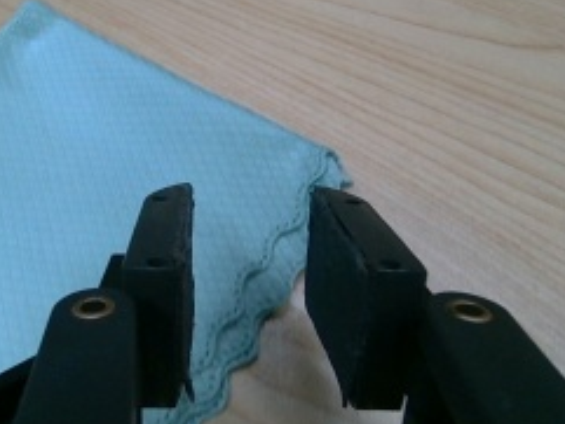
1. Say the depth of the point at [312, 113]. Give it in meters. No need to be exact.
Roughly 0.16 meters.
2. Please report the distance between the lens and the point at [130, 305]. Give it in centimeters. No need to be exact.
It's roughly 7 centimeters from the lens.
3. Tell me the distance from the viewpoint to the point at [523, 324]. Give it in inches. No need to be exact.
Looks like 5 inches.
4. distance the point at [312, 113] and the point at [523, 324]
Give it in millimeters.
79 millimeters
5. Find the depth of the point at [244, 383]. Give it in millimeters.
Close to 116 millimeters.
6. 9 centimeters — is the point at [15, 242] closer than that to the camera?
no
